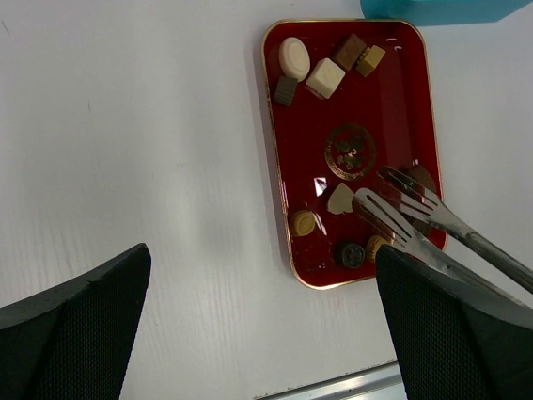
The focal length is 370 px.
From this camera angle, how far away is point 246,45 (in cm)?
33.5

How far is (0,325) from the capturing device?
73 millimetres

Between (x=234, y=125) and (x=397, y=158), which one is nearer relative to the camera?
(x=234, y=125)

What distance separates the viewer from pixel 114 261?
12.5cm

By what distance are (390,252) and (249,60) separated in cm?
25.5

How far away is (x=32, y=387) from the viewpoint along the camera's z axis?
7.4 centimetres

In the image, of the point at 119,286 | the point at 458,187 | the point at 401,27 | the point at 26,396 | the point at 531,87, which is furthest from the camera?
the point at 531,87

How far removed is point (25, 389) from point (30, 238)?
253 millimetres

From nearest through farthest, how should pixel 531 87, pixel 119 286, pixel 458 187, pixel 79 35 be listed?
pixel 119 286 < pixel 79 35 < pixel 458 187 < pixel 531 87

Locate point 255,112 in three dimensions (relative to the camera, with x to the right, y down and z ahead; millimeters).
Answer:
(-10, -79, 335)

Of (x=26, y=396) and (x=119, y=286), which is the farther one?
(x=119, y=286)

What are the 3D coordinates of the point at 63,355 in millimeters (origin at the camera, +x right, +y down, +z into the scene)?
(-48, 37, 86)

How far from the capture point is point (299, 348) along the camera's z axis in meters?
0.34

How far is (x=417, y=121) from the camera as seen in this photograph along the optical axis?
1.226 feet

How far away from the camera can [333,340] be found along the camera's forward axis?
1.145 ft

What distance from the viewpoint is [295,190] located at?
341 millimetres

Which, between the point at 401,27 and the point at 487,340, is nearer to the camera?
the point at 487,340

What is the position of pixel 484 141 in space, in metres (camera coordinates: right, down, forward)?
(0.239, -0.064, 0.401)

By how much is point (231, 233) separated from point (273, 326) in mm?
95

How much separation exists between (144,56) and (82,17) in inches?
2.16

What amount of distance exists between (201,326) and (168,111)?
7.36 inches

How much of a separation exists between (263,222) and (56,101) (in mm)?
195

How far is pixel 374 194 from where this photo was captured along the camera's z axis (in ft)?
1.17
